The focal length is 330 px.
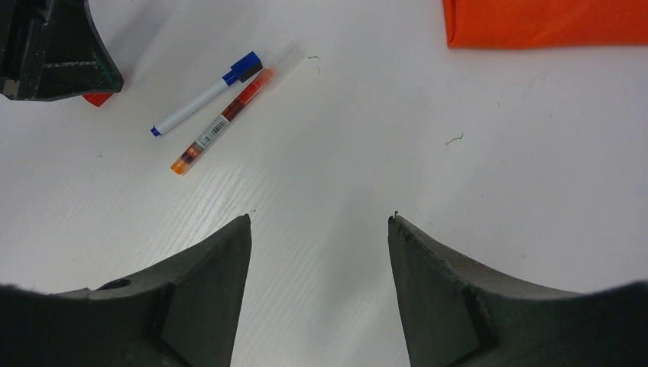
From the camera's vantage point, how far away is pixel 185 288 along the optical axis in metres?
0.08

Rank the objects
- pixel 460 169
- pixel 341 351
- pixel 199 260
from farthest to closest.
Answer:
1. pixel 460 169
2. pixel 341 351
3. pixel 199 260

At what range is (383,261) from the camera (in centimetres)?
25.3

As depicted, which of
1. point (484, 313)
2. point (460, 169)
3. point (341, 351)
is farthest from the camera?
point (460, 169)

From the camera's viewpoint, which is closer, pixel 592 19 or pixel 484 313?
pixel 484 313

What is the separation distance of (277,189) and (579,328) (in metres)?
0.23

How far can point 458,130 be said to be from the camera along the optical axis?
269 millimetres

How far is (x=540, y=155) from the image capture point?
0.872ft

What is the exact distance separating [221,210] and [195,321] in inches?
7.14

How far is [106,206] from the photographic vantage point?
0.26 meters

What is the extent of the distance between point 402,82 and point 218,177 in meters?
0.17

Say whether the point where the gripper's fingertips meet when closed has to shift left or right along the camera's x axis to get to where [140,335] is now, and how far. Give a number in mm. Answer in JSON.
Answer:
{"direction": "left", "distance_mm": 31}

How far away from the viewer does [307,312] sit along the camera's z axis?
0.25 metres

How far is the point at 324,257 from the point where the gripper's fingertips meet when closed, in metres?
0.11

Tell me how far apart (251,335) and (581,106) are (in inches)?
12.69

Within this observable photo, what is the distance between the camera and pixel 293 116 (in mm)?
270

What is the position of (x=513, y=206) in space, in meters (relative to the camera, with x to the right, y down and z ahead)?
(0.151, 0.017, 0.260)

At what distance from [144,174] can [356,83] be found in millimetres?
187

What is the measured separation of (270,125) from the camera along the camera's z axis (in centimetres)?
26.8

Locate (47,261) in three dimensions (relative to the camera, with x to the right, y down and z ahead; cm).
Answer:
(-21.1, 5.9, 25.2)

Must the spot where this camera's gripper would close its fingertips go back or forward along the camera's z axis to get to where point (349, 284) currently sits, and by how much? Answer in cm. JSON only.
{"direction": "forward", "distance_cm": 10.1}

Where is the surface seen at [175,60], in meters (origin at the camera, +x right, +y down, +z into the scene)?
(-0.124, -0.105, 0.276)

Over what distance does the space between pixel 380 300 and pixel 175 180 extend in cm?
18.4

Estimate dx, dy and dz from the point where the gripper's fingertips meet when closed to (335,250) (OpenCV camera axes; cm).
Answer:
(1.2, 3.4, 10.4)

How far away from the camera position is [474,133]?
26.8 cm

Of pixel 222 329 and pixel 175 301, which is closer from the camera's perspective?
pixel 175 301

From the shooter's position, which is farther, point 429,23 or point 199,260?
point 429,23
